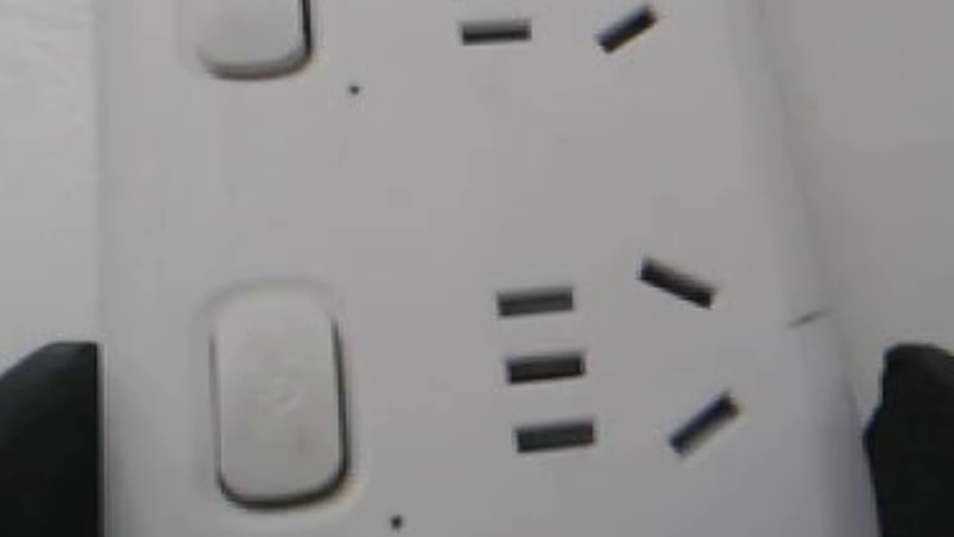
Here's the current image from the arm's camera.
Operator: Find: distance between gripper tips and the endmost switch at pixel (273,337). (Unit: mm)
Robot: 26 millimeters.
